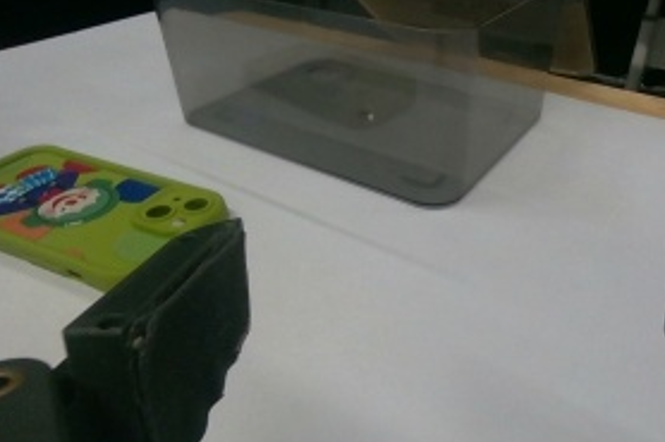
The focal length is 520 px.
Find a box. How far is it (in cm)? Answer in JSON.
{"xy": [360, 56], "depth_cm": 26.2}
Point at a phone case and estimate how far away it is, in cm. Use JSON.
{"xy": [77, 213], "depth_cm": 26.4}
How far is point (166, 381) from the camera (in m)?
0.066
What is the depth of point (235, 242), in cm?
8.7
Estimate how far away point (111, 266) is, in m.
0.233
